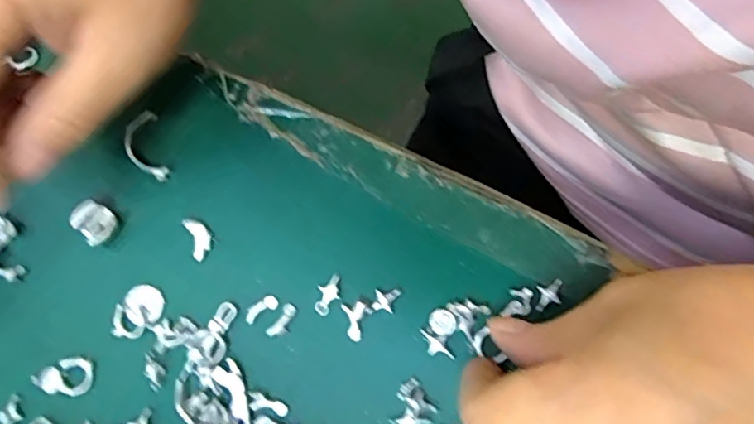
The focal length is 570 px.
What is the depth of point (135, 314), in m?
0.23
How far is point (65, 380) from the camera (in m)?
0.23
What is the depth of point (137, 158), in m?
0.25
